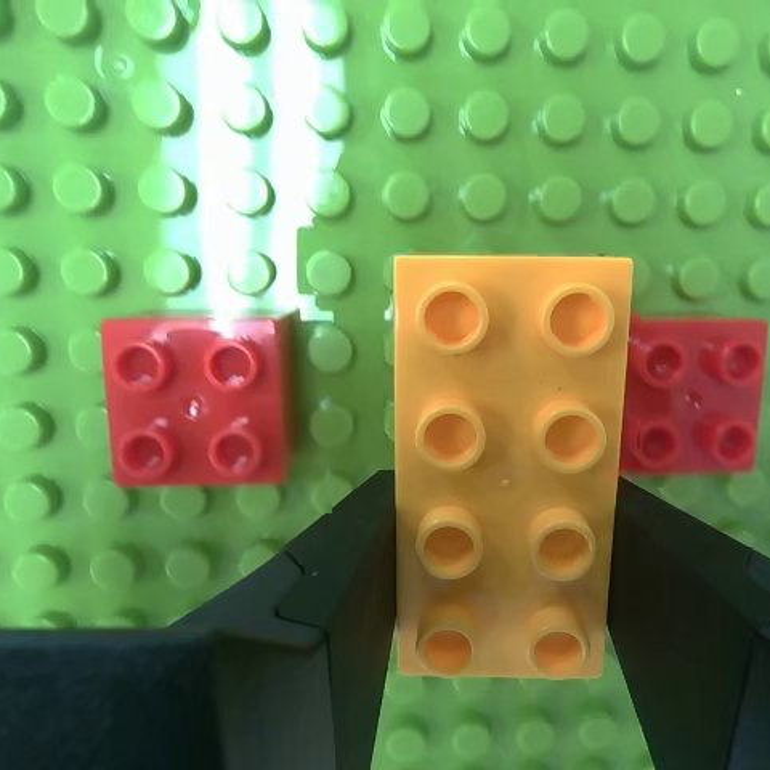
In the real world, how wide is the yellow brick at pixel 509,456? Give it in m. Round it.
0.03
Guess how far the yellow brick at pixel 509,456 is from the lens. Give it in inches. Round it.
4
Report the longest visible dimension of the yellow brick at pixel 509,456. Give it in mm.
63
